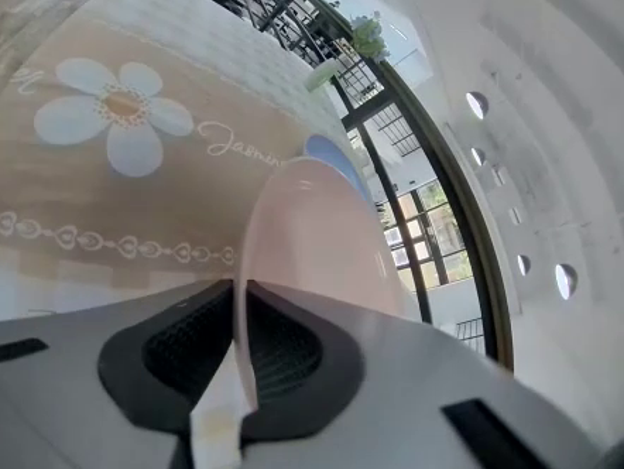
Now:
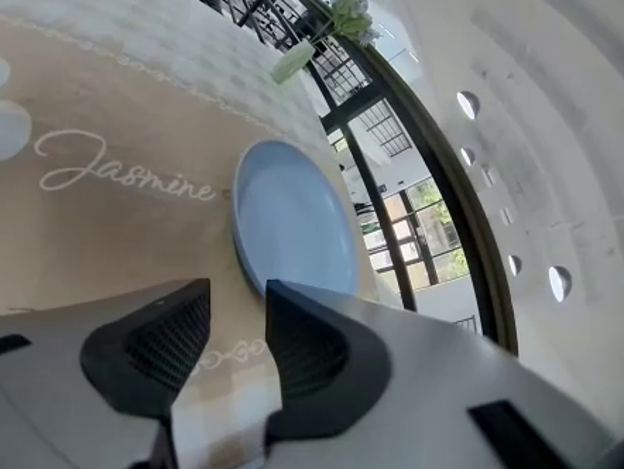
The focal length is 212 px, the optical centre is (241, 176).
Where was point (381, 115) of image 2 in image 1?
[393, 115]
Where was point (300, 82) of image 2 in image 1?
[324, 90]
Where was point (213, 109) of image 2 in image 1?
[277, 113]
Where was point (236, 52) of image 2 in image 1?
[280, 67]
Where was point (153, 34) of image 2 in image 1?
[230, 56]
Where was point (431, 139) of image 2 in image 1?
[434, 142]
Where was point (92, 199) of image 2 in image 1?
[234, 163]
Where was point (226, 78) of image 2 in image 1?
[278, 89]
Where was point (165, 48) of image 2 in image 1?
[240, 67]
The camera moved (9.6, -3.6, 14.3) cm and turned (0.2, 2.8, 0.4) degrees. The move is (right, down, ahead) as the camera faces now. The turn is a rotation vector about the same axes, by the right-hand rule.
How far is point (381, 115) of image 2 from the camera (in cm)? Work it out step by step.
In image 1: (393, 115)
Lens distortion: too large to triangulate
Depth ≈ 497.0 cm
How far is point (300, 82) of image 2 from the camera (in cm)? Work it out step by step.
In image 1: (324, 90)
Lens distortion: too large to triangulate
Depth ≈ 68.2 cm
